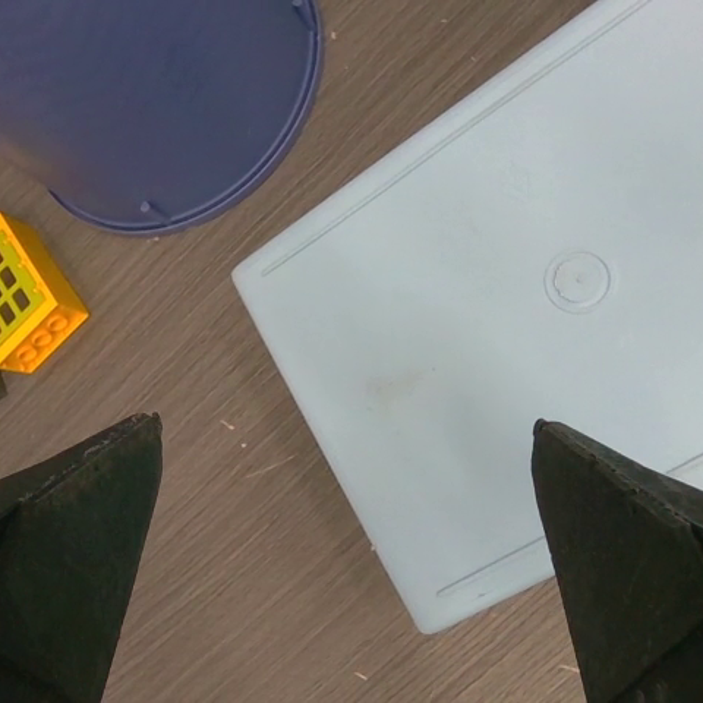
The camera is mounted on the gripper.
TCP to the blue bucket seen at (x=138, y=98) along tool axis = 0.23 metres.
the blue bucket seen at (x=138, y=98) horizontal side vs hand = Left.
